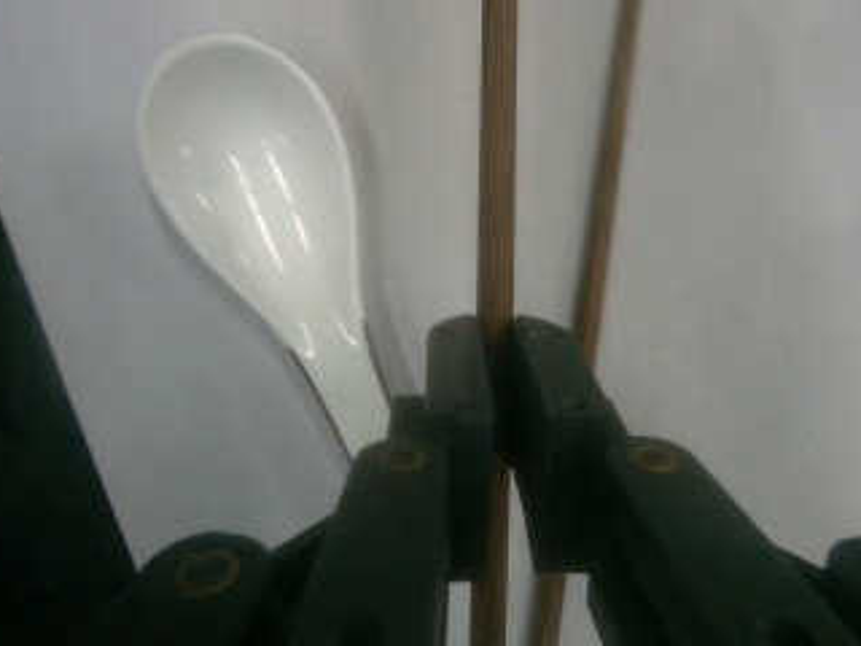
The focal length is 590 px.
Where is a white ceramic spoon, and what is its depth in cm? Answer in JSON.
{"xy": [243, 154], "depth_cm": 12.8}
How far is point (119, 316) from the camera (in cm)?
13.9
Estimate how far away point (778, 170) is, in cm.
16.0
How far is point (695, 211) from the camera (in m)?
0.16
